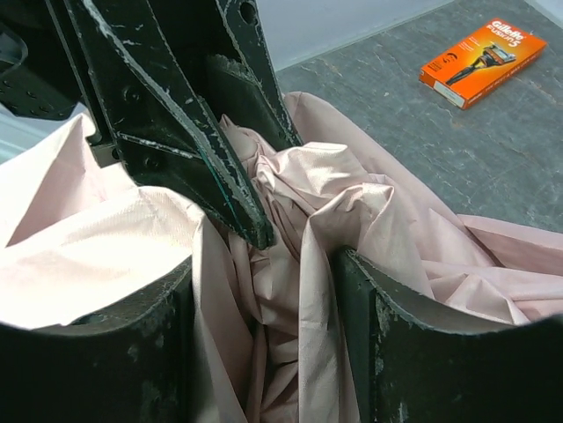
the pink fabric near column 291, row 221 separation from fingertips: 0.03 meters
